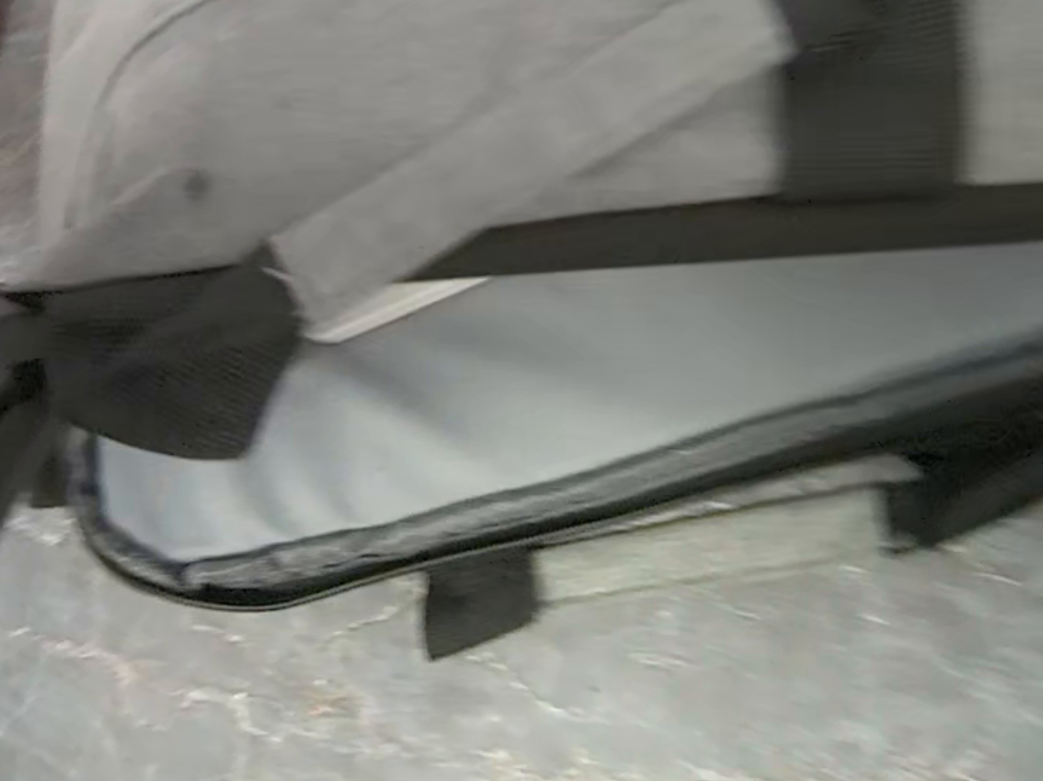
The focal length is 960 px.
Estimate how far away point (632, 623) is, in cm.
28.0
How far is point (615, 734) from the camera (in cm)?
27.5
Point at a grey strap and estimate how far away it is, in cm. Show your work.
Position in the image: (641, 86)
Opposite edges: (290, 284), (774, 4)
Apparent size = √((774 - 290)² + (284 - 4)²) = 559 px
Physical size ≈ 10.2 cm
Depth = focal length · physical size / apparent size = 960 · 10.2 / 559 = 17.5 cm
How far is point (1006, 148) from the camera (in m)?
0.183
